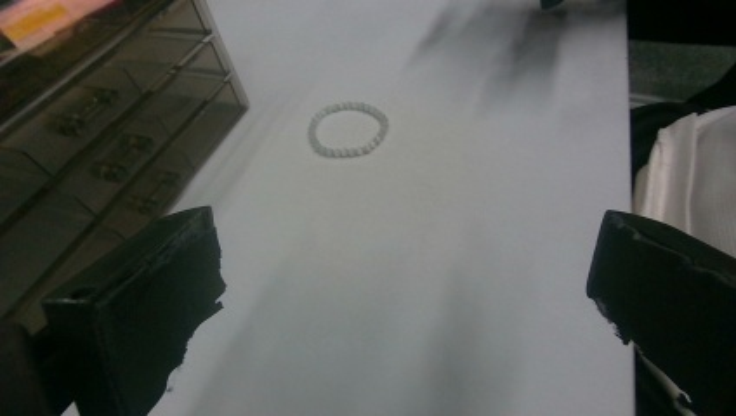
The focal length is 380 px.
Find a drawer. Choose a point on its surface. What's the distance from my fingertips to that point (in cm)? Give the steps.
Where the fingertips would meet: at (400, 233), depth ≈ 11.4 cm
Drawer: at (37, 240), depth ≈ 19.4 cm
Ahead = object depth - fingertip depth = 19.4 - 11.4 = 8.0 cm
Right of the fingertips ≈ -18.1 cm
Down from the fingertips ≈ 0.9 cm
Straight-line distance = sqrt(ahead^2 + right^2 + down^2) = sqrt(8.0^2 + (-18.1)^2 + 0.9^2) = 19.8 cm
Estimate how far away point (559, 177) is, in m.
0.25
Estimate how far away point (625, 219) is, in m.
0.08
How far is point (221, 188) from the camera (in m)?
0.28
